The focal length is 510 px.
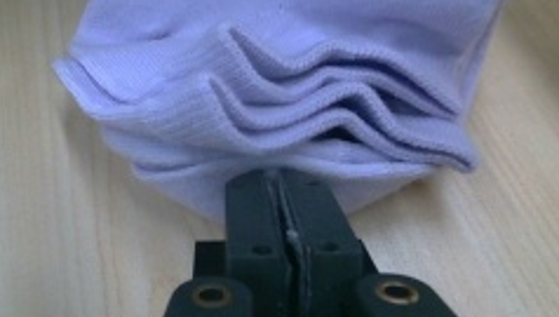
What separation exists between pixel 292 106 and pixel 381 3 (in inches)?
1.34

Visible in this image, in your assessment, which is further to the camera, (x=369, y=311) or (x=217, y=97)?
(x=217, y=97)

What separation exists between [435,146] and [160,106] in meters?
0.052

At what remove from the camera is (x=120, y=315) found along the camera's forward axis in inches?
4.45

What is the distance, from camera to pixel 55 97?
0.142 meters

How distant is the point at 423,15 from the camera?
109 millimetres

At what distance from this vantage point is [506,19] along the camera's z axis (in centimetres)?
15.3

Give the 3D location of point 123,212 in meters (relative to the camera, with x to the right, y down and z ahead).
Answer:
(-0.040, 0.014, 0.125)

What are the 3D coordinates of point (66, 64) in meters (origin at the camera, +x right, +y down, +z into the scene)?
(-0.049, -0.021, 0.113)

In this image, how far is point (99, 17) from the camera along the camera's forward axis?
0.119m

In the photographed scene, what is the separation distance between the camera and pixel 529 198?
12.7 cm

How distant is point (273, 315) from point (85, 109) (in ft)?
0.197

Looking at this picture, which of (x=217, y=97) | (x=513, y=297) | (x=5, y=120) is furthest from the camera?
(x=5, y=120)

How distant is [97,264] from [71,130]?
1.59 inches

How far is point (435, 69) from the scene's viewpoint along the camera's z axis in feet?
0.357

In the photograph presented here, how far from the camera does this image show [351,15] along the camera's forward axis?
0.109 meters

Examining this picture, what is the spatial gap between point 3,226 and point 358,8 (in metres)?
0.100

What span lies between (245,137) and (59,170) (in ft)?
0.217

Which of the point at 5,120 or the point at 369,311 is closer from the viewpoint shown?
the point at 369,311

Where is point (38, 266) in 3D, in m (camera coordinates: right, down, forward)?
(-0.059, 0.026, 0.118)

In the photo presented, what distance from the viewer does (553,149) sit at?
0.133 meters

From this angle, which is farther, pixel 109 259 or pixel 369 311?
pixel 109 259

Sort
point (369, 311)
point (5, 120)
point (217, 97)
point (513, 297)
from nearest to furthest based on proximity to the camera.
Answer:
1. point (369, 311)
2. point (217, 97)
3. point (513, 297)
4. point (5, 120)
